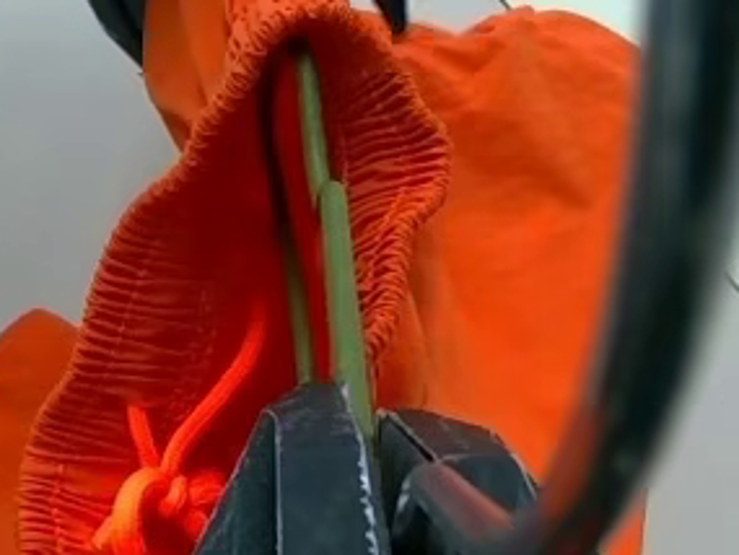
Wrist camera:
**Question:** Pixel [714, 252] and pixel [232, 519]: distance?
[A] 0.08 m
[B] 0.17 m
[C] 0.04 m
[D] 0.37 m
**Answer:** [C] 0.04 m

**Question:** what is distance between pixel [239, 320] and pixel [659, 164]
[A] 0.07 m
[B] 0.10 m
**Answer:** [B] 0.10 m

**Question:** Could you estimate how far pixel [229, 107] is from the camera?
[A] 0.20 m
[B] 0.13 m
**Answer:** [B] 0.13 m

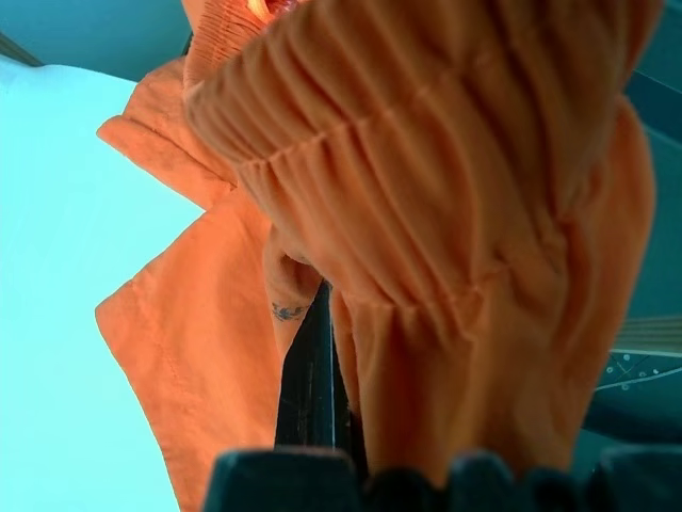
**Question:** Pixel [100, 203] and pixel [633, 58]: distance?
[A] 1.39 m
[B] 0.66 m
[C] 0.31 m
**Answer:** [C] 0.31 m

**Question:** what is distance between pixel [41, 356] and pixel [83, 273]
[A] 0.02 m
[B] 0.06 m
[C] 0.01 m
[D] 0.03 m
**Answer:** [B] 0.06 m

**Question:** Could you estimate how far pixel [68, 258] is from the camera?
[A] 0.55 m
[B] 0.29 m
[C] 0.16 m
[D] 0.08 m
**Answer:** [B] 0.29 m

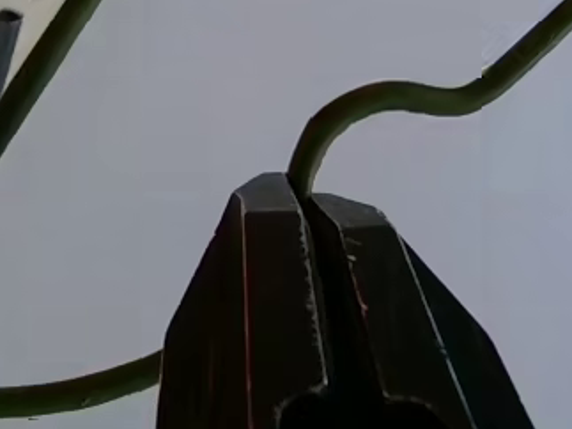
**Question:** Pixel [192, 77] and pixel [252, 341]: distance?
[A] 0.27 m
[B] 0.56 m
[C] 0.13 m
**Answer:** [B] 0.56 m

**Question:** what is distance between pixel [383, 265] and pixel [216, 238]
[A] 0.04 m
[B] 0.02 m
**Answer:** [B] 0.02 m

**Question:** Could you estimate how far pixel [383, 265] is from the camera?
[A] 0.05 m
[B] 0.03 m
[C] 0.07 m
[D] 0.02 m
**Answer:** [C] 0.07 m

